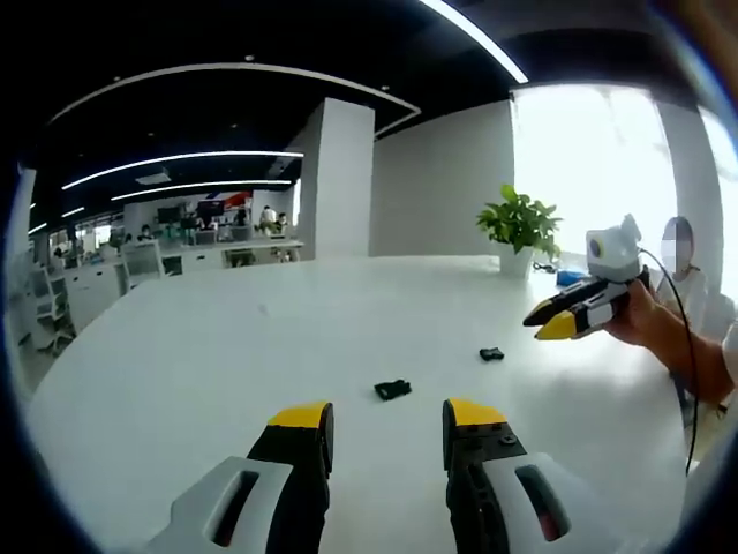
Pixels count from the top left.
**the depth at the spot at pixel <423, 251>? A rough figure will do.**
about 9 ft

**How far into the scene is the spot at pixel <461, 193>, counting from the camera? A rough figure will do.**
about 8 ft

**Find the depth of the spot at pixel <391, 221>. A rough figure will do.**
about 10 ft

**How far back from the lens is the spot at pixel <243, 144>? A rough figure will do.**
about 10 ft

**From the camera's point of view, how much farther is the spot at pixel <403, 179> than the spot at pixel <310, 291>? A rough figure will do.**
about 8 ft

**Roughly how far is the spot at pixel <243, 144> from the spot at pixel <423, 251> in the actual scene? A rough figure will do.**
about 11 ft

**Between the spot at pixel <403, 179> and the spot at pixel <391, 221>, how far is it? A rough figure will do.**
about 2 ft

